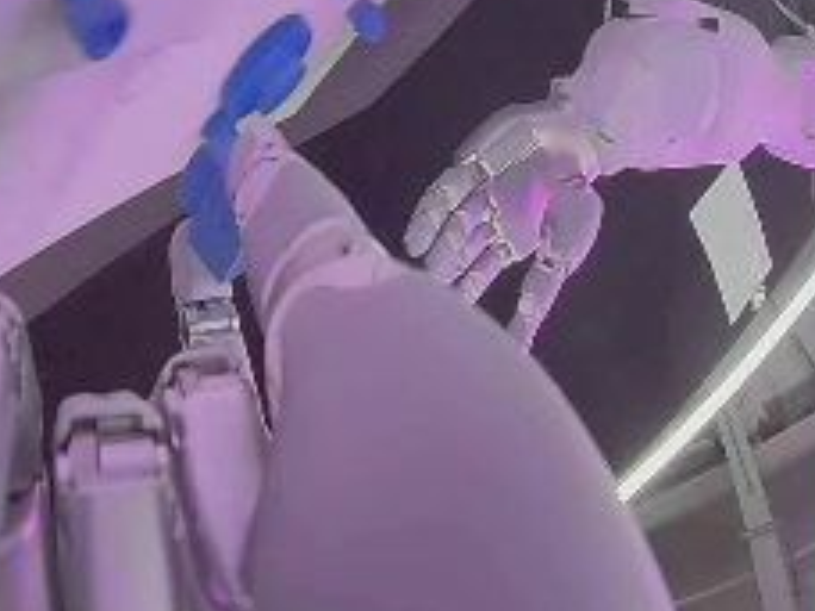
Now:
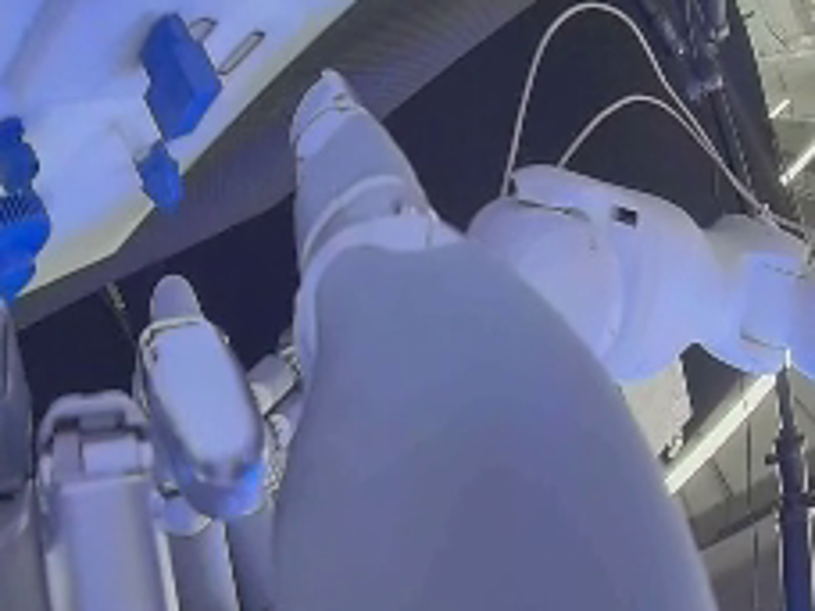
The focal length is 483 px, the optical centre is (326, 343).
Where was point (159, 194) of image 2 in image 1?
[366, 28]
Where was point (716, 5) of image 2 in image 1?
out of view
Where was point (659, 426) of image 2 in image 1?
[742, 277]
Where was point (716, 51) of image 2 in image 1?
out of view
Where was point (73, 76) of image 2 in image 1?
out of view
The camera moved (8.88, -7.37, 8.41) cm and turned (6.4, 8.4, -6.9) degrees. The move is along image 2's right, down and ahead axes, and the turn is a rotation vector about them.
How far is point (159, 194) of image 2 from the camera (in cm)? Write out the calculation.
Same point in image 1: (366, 28)
Lens distortion: too large to triangulate
Estimated depth: about 23.6 cm
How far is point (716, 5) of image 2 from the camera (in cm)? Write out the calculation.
Same point in image 1: out of view, so can't triangulate
Estimated depth: about 44.9 cm
